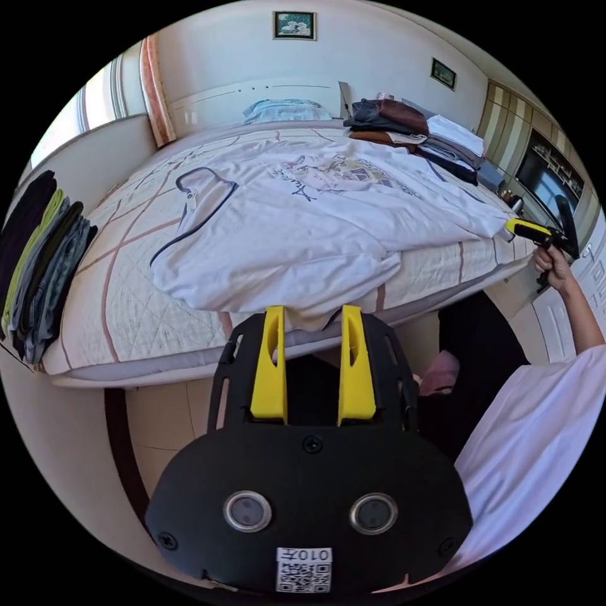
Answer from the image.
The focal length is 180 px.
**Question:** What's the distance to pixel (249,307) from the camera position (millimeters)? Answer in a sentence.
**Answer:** In this image, the depth of pixel (249,307) is roughly 170 millimeters.

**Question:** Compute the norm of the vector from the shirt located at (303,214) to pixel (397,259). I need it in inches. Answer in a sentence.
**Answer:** The segment joining the shirt located at (303,214) and pixel (397,259) has a length of 4.6 inches.

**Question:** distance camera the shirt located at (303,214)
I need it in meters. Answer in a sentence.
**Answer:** The camera is separated from the shirt located at (303,214) by 0.182 meters.

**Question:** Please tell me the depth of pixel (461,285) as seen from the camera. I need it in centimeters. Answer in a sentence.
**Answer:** The z-distance from the camera to pixel (461,285) is 24.1 centimeters.

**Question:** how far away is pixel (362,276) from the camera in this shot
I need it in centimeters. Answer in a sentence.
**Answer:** In camera coordinates, pixel (362,276) has a depth of 18.2 centimeters.

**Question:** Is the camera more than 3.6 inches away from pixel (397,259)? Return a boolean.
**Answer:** True

